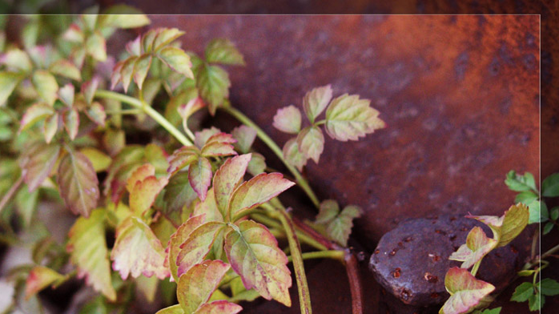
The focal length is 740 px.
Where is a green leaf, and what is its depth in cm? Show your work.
Pixel: (91, 251)
Opposite edges: (84, 218), (107, 298)
Apparent size = √((107 - 84)² + (298 - 218)²) = 83 px
Physical size ≈ 5.4 cm
Distance from the camera = focal length × physical size / apparent size = 740 × 5.4 / 83 = 48.1 cm
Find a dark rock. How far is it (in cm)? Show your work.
Pixel: (430, 260)
Opposite edges: (371, 262), (521, 255)
Apparent size = √((521 - 371)² + (262 - 255)²) = 150 px
Physical size ≈ 7.7 cm
Distance from the camera = focal length × physical size / apparent size = 740 × 7.7 / 150 = 38.0 cm
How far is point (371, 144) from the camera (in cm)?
47.3
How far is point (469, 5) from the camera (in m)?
0.476
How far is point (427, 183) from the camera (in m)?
0.445
